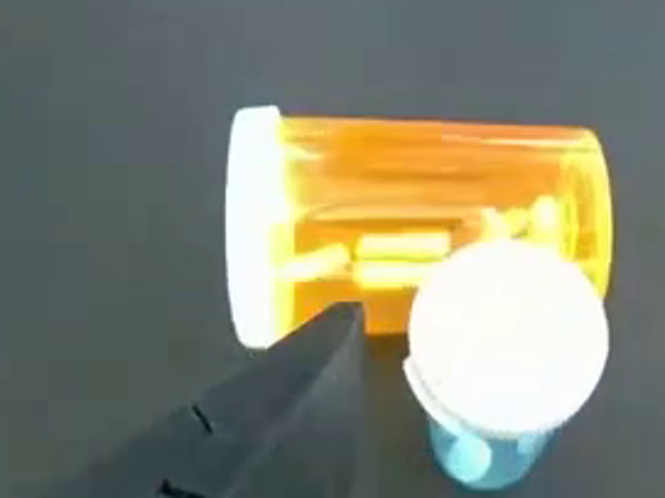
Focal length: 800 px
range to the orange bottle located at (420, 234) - 15.2 cm
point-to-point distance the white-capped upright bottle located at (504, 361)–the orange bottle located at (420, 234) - 5.4 cm
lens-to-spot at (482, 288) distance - 10.5 cm
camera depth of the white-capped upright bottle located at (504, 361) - 10.1 cm
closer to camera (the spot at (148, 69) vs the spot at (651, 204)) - The spot at (651, 204)
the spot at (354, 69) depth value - 20.2 cm
